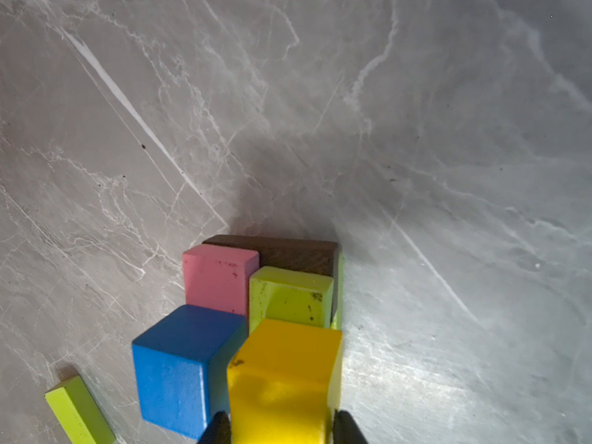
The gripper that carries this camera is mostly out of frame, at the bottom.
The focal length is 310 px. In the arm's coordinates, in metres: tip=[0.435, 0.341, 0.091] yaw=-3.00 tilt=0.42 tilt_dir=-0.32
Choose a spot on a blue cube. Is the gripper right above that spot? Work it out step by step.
Blue cube: pixel (180, 371)
Going straight down, the gripper lands at: (278, 427)
Offset right in the image: about -0.031 m
Offset up in the image: about 0.014 m
Image right, in the arm's axes = (cos(yaw), sin(yaw)) = (cos(-3.00), sin(-3.00)) = (-0.990, -0.141)
Image up, in the arm's axes = (-sin(yaw), cos(yaw)) = (0.141, -0.990)
Move = offset right * image right + offset up * image up = -0.031 * (-0.990, -0.141) + 0.014 * (0.141, -0.990) = (0.033, -0.009) m
New position = tip + move = (0.435, 0.341) + (0.033, -0.009) = (0.468, 0.332) m
Distance to move = sqrt(0.033^2 + (-0.009)^2) = 0.034 m
Lined up (within 0.02 m)? 0.034 >= 0.02, so no
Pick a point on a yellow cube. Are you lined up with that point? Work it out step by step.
Yellow cube: pixel (285, 390)
Going straight down, the gripper lands at: (278, 427)
Offset right in the image: about 0.004 m
Offset up in the image: about 0.018 m
Image right, in the arm's axes = (cos(yaw), sin(yaw)) = (cos(-3.00), sin(-3.00)) = (-0.990, -0.141)
Image up, in the arm's axes = (-sin(yaw), cos(yaw)) = (0.141, -0.990)
Move = offset right * image right + offset up * image up = 0.004 * (-0.990, -0.141) + 0.018 * (0.141, -0.990) = (-0.001, -0.018) m
New position = tip + move = (0.435, 0.341) + (-0.001, -0.018) = (0.434, 0.323) m
Distance to move = sqrt((-0.001)^2 + (-0.018)^2) = 0.018 m
Lined up (within 0.02 m)? 0.018 < 0.02, so yes
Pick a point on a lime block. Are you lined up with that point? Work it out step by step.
Lime block: pixel (292, 296)
Going straight down, the gripper lands at: (278, 427)
Offset right in the image: about -0.005 m (measured in the arm's xy plane; from this camera angle, the point appears right of the landing spot)
Offset up in the image: about 0.030 m
Image right, in the arm's axes = (cos(yaw), sin(yaw)) = (cos(-3.00), sin(-3.00)) = (-0.990, -0.141)
Image up, in the arm's axes = (-sin(yaw), cos(yaw)) = (0.141, -0.990)
Move = offset right * image right + offset up * image up = -0.005 * (-0.990, -0.141) + 0.030 * (0.141, -0.990) = (0.009, -0.029) m
New position = tip + move = (0.435, 0.341) + (0.009, -0.029) = (0.444, 0.312) m
Distance to move = sqrt(0.009^2 + (-0.029)^2) = 0.030 m
Lined up (within 0.02 m)? 0.030 >= 0.02, so no
